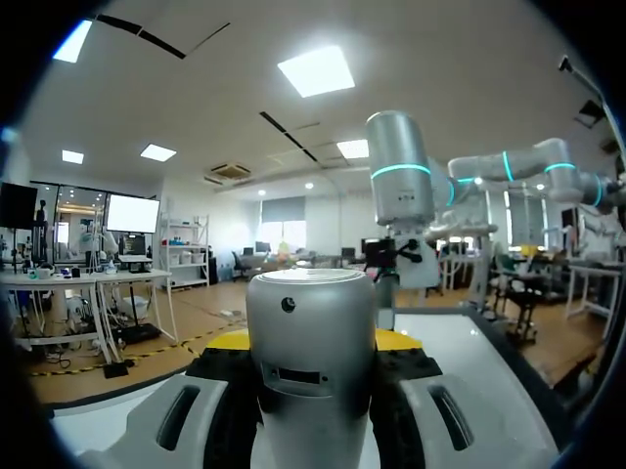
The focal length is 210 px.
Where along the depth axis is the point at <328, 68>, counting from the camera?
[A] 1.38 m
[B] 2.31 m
[A] 1.38 m
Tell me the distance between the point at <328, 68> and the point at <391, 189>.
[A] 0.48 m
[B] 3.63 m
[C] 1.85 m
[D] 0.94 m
[C] 1.85 m
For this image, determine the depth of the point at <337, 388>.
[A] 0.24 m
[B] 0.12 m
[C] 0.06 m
[C] 0.06 m
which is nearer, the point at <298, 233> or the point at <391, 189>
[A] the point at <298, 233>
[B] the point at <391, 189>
[B] the point at <391, 189>
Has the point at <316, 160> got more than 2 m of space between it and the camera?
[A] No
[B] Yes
[B] Yes
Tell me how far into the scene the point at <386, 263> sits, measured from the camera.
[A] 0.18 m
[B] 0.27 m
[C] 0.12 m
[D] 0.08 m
[B] 0.27 m
